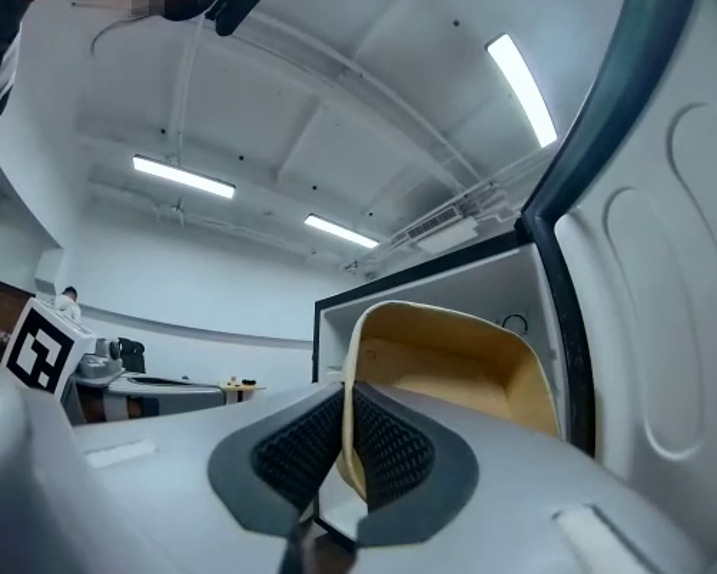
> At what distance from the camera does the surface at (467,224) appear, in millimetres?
2770
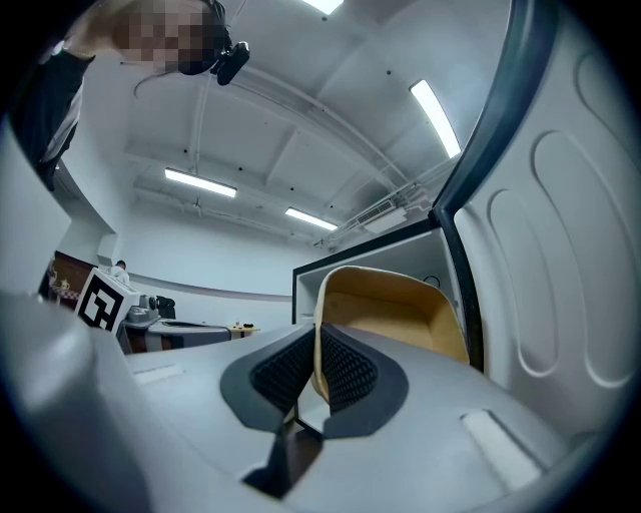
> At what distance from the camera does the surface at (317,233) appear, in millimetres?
4293
